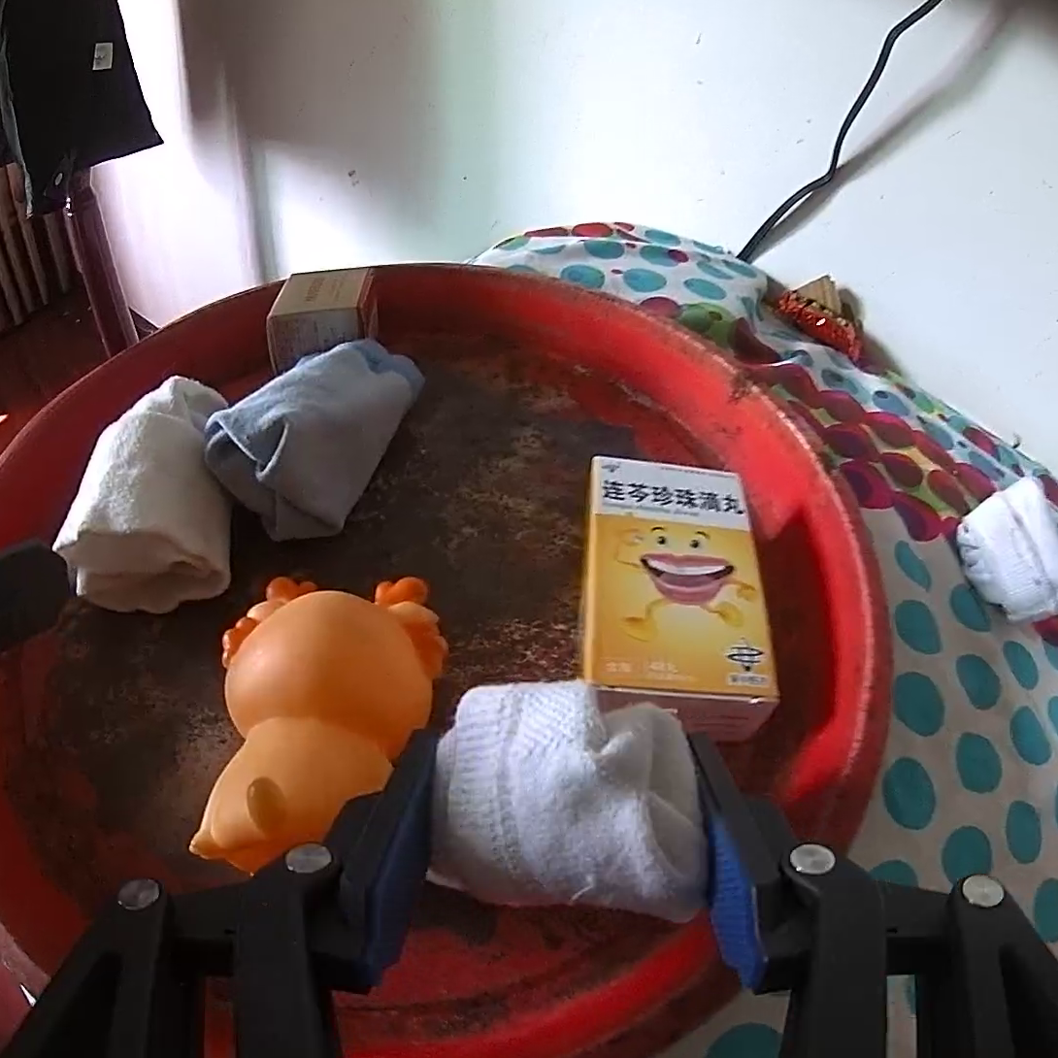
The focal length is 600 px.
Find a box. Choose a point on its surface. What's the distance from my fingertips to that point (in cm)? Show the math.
Where the fingertips would meet: pixel (562, 750), depth ~ 12.9 cm
Box: pixel (674, 617), depth ~ 15.7 cm
Ahead = object depth - fingertip depth = 15.7 - 12.9 = 2.8 cm
Right of the fingertips ~ 3.0 cm
Down from the fingertips ~ -2.8 cm
Straight-line distance = sqrt(ahead**2 + right**2 + down**2) = sqrt(2.8**2 + 3.0**2 + (-2.8)**2) = 5.0 cm
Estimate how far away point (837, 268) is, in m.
0.32
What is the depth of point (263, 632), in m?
0.13
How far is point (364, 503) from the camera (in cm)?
21.0
